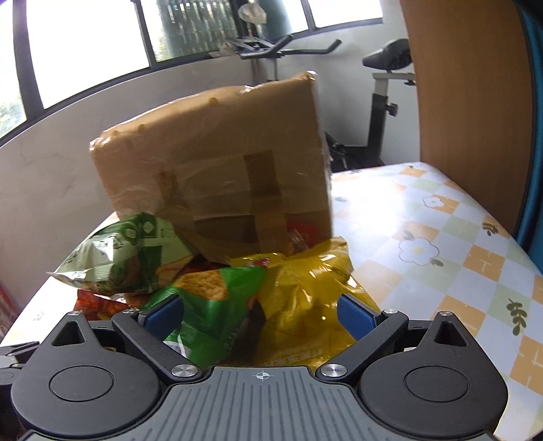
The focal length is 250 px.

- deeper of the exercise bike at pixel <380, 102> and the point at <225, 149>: the exercise bike at pixel <380, 102>
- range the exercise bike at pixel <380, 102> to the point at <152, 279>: 99.3 cm
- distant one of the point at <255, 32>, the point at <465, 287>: the point at <255, 32>
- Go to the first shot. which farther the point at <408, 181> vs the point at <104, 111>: the point at <104, 111>
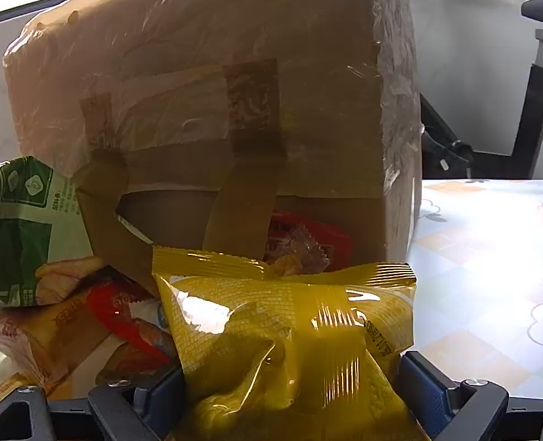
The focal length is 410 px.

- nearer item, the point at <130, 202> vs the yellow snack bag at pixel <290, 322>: the yellow snack bag at pixel <290, 322>
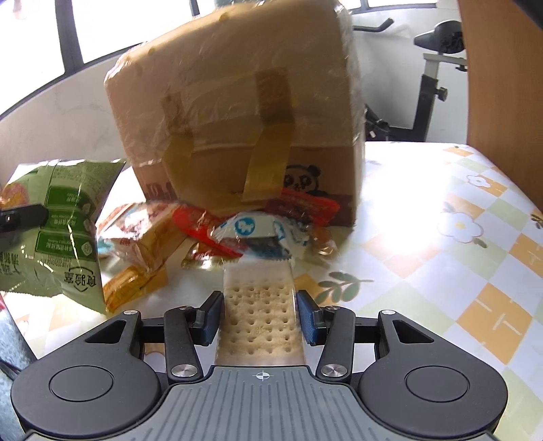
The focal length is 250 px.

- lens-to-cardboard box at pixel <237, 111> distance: 20.7 cm
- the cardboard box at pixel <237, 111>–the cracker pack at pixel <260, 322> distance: 17.9 cm
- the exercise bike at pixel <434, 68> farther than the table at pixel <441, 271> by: 42.7 cm
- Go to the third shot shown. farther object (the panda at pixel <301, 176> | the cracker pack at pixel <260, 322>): the panda
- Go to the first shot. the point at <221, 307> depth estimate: 17.3 cm
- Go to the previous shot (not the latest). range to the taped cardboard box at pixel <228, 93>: 20.8 cm
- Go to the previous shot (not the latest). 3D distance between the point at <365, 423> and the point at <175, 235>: 18.3 cm
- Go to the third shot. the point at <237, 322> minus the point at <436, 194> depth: -14.8 cm
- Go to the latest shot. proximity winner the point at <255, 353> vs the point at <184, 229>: the point at <255, 353>
